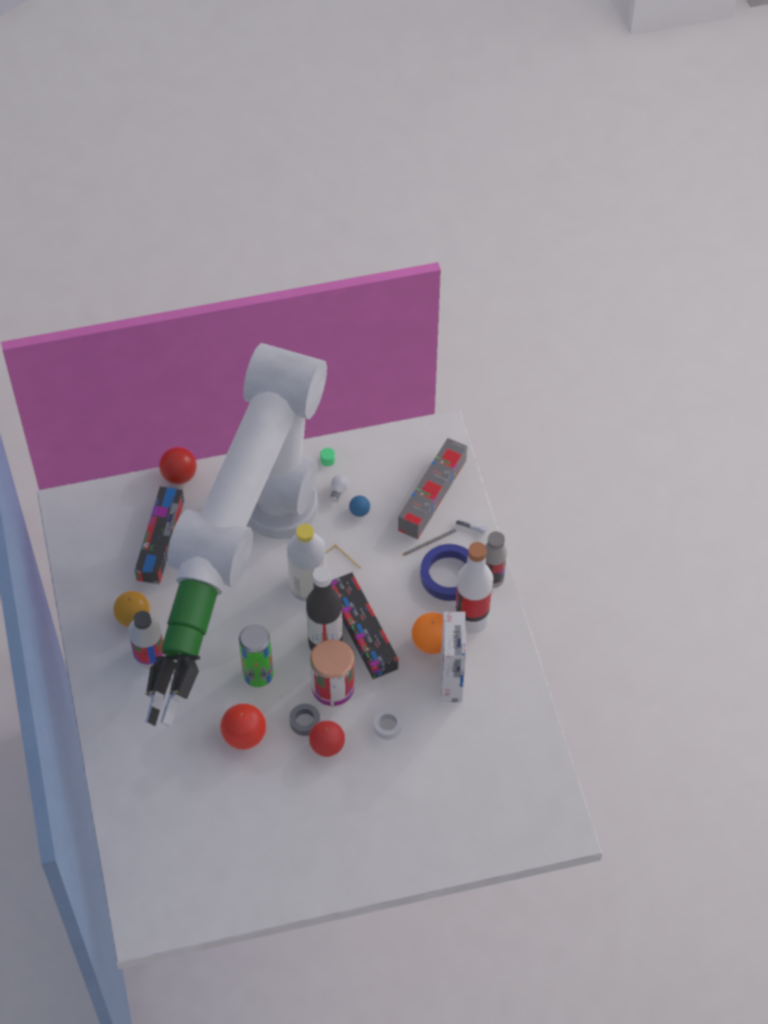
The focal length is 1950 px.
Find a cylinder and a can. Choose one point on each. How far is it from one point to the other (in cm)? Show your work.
Cylinder: pixel (327, 457), depth ~ 360.6 cm
Can: pixel (332, 672), depth ~ 326.4 cm
Difference across the image ~ 36.9 cm
Depth difference = 360.6 - 326.4 = 34.2 cm
Straight-line distance = sqrt(difference across the image**2 + depth difference**2) = sqrt(36.9**2 + 34.2**2) = 50.3 cm
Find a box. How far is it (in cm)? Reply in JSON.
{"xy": [453, 657], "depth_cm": 322.4}
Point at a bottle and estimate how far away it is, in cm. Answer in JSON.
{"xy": [496, 557], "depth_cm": 340.0}
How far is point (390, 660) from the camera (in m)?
3.356
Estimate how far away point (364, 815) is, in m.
3.242
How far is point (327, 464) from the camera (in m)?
3.617
